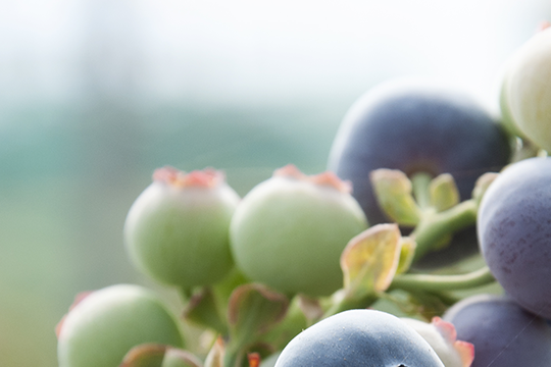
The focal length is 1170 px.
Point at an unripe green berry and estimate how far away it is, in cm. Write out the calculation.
Location: (296, 231)
Edge pixels: (242, 270), (349, 194)
Size in the image = √((349 − 242)² + (270 − 194)²) = 131 px
True size ≈ 1.3 cm
Depth = focal length × true size / size in the image = 1170 × 1.3 / 131 = 11.6 cm
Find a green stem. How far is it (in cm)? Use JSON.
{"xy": [442, 281], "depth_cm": 11.1}
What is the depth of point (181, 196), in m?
0.120
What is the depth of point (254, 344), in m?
0.114
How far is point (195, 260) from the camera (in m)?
0.120
